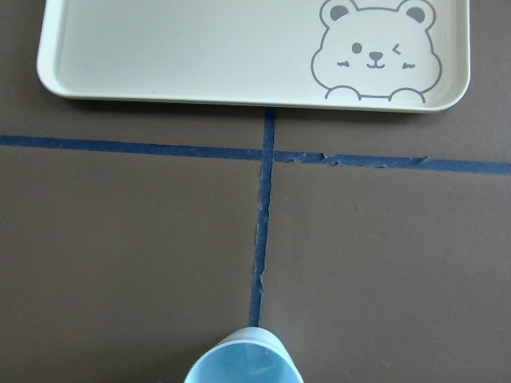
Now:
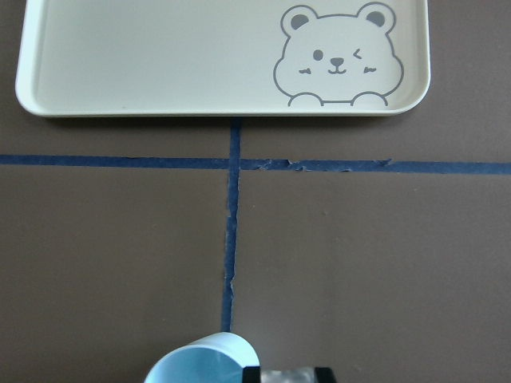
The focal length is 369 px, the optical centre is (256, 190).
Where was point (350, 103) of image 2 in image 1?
[388, 98]
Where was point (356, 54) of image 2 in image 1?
[395, 49]
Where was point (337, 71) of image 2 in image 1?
[375, 65]
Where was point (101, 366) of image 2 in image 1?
[124, 358]
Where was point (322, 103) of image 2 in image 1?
[360, 97]
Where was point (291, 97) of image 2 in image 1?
[328, 90]
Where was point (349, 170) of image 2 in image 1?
[384, 166]
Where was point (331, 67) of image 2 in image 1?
[370, 61]
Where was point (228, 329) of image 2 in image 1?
[256, 323]
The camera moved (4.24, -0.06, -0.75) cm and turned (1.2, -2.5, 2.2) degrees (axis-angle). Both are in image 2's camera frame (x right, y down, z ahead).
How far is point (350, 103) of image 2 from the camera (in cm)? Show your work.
Match in image 1: (388, 98)
Lens distortion: small
Without the rotation = (388, 98) rotated by (-1.2, 2.5, -2.2) degrees = (402, 99)
Disparity in x = 402 - 350 = 52 px
Pixels from centre = 402 - 256 = 146 px
Depth = (focal length · move right - pixels from centre · move ahead) / disparity = (369 · 4.24 - 146 · (-0.75)) / 52 = (1564.56 - (-109.5)) / 52 = 1674.06 / 52 = 32.2 cm
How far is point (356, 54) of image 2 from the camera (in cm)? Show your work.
Match in image 1: (395, 49)
Lens distortion: small
Without the rotation = (395, 49) rotated by (-1.2, 2.5, -2.2) degrees = (407, 50)
Disparity in x = 407 - 356 = 51 px
Pixels from centre = 407 - 256 = 151 px
Depth = (focal length · move right - pixels from centre · move ahead) / disparity = (369 · 4.24 - 151 · (-0.75)) / 51 = (1564.56 - (-113.25)) / 51 = 1677.81 / 51 = 32.9 cm
